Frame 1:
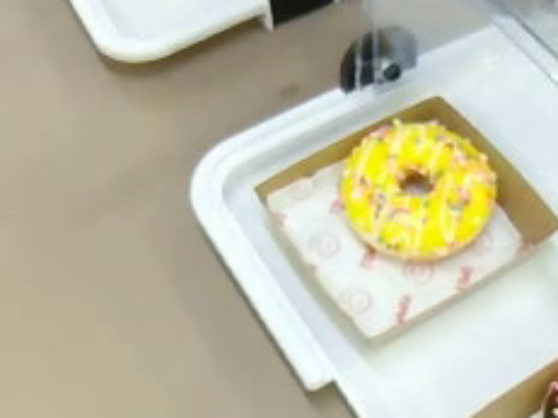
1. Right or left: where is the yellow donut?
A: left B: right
B
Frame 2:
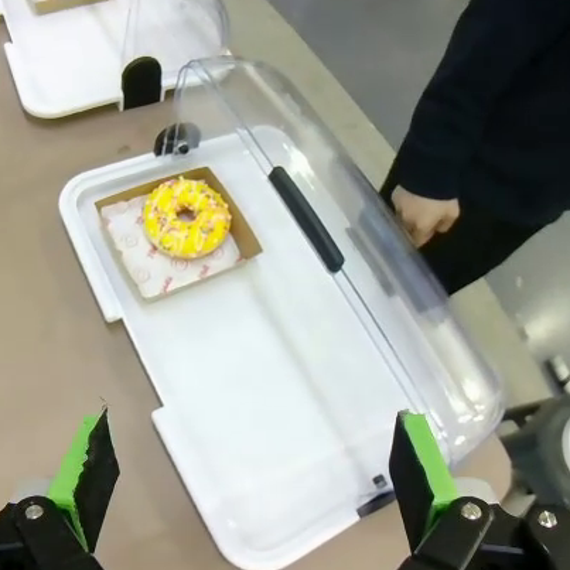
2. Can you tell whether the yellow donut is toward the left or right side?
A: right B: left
B
